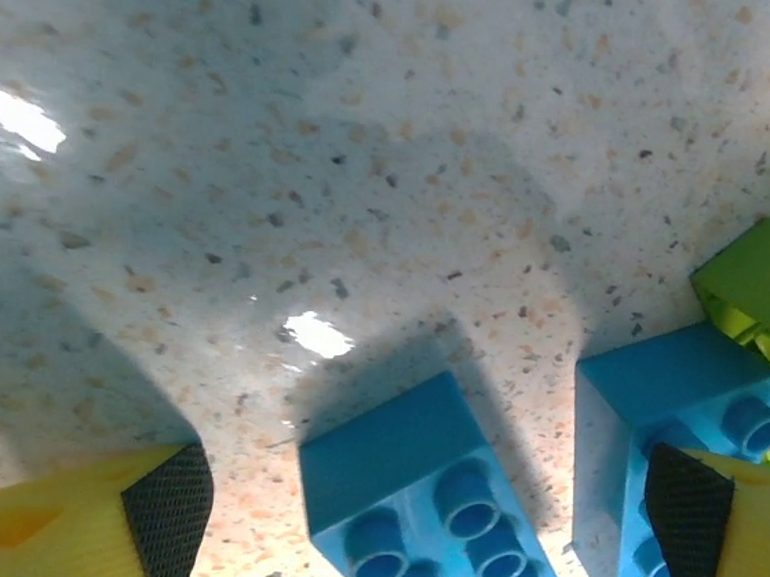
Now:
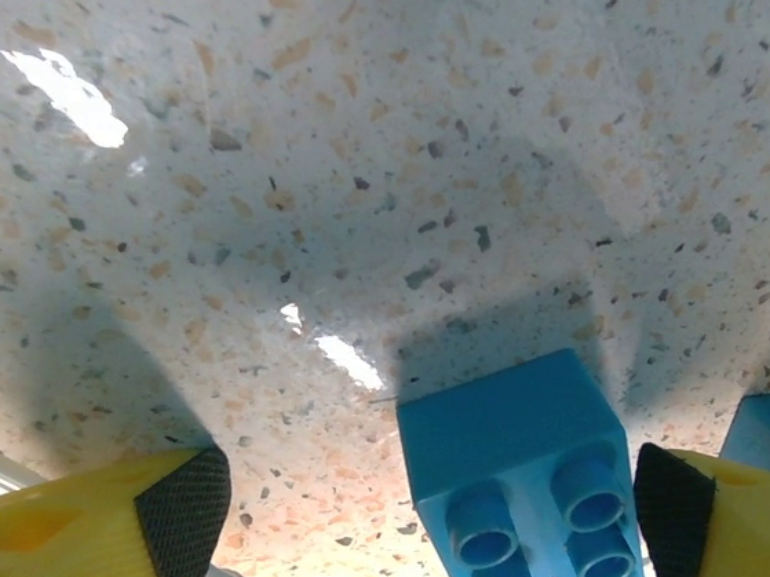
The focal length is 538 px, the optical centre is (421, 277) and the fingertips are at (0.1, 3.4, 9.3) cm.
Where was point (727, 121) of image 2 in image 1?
[542, 157]
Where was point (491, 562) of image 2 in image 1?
out of view
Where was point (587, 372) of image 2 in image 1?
[464, 391]
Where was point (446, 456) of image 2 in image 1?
[339, 489]
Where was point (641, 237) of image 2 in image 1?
[488, 266]
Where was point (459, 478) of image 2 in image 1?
[349, 508]
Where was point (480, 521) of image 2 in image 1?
[370, 546]
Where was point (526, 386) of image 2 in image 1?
[408, 412]
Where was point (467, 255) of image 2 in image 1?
[329, 305]
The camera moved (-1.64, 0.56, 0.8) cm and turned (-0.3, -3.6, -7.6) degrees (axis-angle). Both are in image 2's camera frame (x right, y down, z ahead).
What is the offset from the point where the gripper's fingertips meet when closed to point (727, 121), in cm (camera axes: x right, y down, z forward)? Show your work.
Match in image 1: (542, 157)
Lens distortion: small
Corrected for the turn = (542, 157) rotated by (0.3, 3.6, 7.6) degrees = (594, 172)
Parallax in x = 594 - 727 = -133 px
Pixels from centre = 594 - 421 = 173 px
Depth = (focal length × move right - pixels from centre × move ahead) / parallax = (538 × (-1.64) - 173 × 0.8) / (-133) = (-882.32 - 138.4) / (-133) = -1020.72 / (-133) = 7.7 cm
Right of the camera = (x - centre x) × depth / focal length = (727 - 421) × 7.7 / 538 = 4.4 cm
Down from the camera = (y - centre y) × depth / focal length = (121 - 277) × 7.7 / 538 = -2.2 cm
From the fingertips = (right, down, depth) - fingertips = (4.4, -2.2, 7.7) - (0.1, 3.4, 9.3) = (4.3, -5.6, -1.6) cm
Is that point where the fingertips would close? no
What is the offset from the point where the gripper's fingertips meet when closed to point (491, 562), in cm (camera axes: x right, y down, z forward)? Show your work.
Match in image 1: out of view, so can't triangulate
Depth by eye ≈ 7.7 cm
Right of the camera = (x - centre x) × depth / focal length = (491 - 421) × 7.7 / 538 = 1.0 cm
Down from the camera = (y - centre y) × depth / focal length = (562 - 277) × 7.7 / 538 = 4.1 cm
From the fingertips = (right, down, depth) - fingertips = (1.0, 4.1, 7.7) - (0.1, 3.4, 9.3) = (0.9, 0.7, -1.6) cm
Is that point where the fingertips would close? yes
